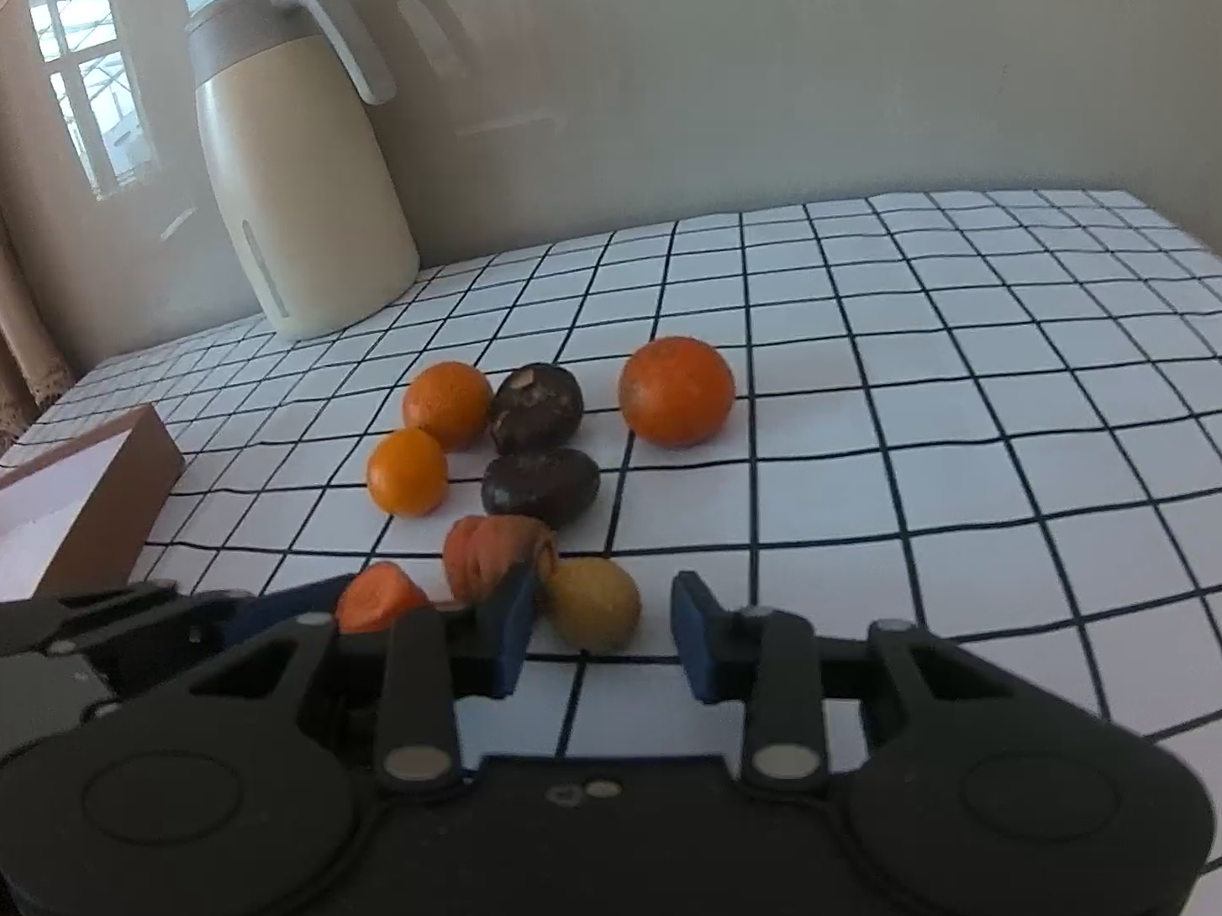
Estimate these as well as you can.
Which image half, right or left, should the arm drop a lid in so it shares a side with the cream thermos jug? left
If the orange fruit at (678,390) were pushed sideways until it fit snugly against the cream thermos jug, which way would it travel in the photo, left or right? left
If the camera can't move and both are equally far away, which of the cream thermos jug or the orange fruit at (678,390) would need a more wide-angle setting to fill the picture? the cream thermos jug
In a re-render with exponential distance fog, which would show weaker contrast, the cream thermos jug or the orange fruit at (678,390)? the cream thermos jug
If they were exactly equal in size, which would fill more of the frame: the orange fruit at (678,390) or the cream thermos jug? the orange fruit
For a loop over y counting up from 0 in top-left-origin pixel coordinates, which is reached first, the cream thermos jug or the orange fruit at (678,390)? the cream thermos jug
